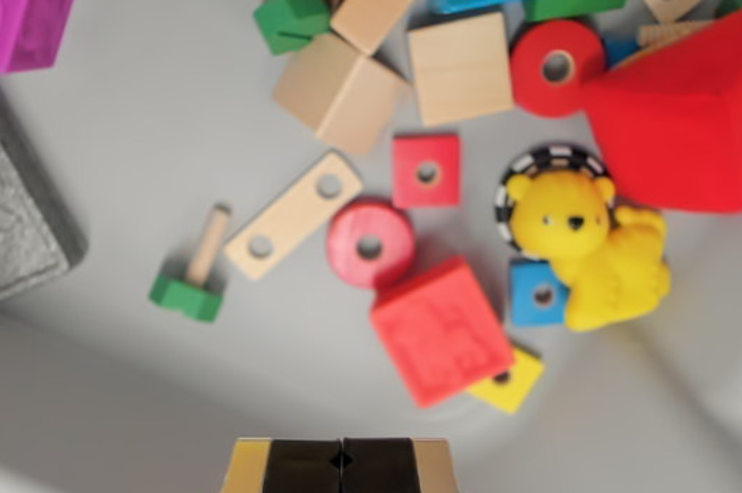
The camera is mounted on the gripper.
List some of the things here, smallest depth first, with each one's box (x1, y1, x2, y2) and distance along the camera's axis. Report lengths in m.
1. natural wooden block: [274, 34, 409, 154], 0.343 m
2. natural wooden block: [409, 13, 514, 126], 0.343 m
3. red square block: [370, 256, 514, 408], 0.346 m
4. blue block: [602, 37, 640, 68], 0.352 m
5. yellow bear figurine: [506, 170, 671, 332], 0.360 m
6. green wooden bolt: [149, 207, 230, 323], 0.368 m
7. red square block: [393, 135, 461, 208], 0.376 m
8. wooden strip with holes: [224, 152, 363, 280], 0.381 m
9. red round wooden ring: [326, 200, 416, 290], 0.385 m
10. blue square nut: [508, 261, 569, 327], 0.394 m
11. yellow square nut: [467, 348, 545, 415], 0.401 m

